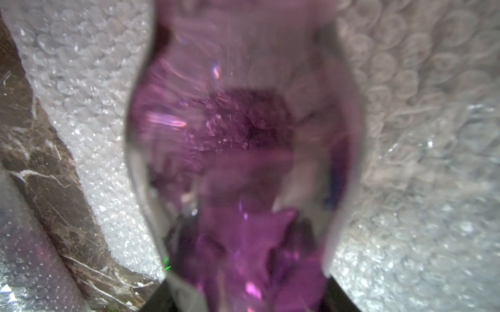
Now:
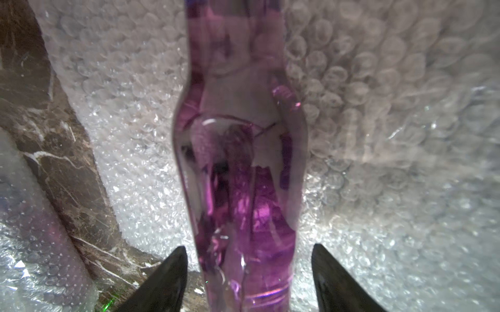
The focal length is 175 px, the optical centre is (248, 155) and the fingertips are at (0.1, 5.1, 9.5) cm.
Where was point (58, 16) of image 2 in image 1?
[34, 34]
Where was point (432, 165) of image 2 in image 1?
[429, 186]
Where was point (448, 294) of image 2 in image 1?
out of view
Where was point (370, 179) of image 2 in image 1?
[365, 199]
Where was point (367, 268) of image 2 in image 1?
[365, 289]
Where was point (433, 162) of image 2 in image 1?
[430, 182]
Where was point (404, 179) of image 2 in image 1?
[401, 200]
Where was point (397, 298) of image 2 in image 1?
out of view
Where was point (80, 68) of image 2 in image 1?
[60, 86]
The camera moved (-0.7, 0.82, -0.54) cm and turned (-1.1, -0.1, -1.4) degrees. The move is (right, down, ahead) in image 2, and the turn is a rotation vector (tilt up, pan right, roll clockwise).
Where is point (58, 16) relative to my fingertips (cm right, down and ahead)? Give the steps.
In image 1: (34, 34)
Lens distortion: small
Without the rotation = (34, 34) rotated by (1.1, 0.1, 1.4) degrees = (35, 24)
Shift in x = 35 - 58 = -23 px
Pixels from centre = 35 - 248 = -213 px
Depth = (focal length * move right - pixels from centre * move ahead) / shift = (175 * (-0.7) - (-213) * (-0.54)) / (-23) = (-122.5 - 115.02) / (-23) = -237.52 / (-23) = 10.3 cm
Right of the camera ~ -11.3 cm
Down from the camera ~ -7.7 cm
Offset = (right, down, depth) - fingertips = (-11.3, -7.7, 10.3) - (0.1, 5.1, 9.5) = (-11.4, -12.8, 0.8) cm
Is that point where the fingertips would close? no
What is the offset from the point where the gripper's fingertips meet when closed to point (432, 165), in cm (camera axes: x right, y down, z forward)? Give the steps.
In image 1: (429, 186)
Lens distortion: small
Without the rotation = (429, 186) rotated by (1.1, 0.1, 1.4) degrees = (428, 187)
Shift in y = 187 - 165 = 22 px
Pixels from centre = 187 - 155 = 32 px
Depth = (focal length * move down - pixels from centre * move ahead) / shift = (175 * 0.82 - 32 * (-0.54)) / 22 = (143.5 - (-17.28)) / 22 = 160.78 / 22 = 7.3 cm
Right of the camera = (x - centre x) * depth / focal length = (432 - 248) * 7.3 / 175 = 7.7 cm
Down from the camera = (y - centre y) * depth / focal length = (165 - 155) * 7.3 / 175 = 0.4 cm
Offset = (right, down, depth) - fingertips = (7.7, 0.4, 7.3) - (0.1, 5.1, 9.5) = (7.6, -4.7, -2.2) cm
Is that point where the fingertips would close? no
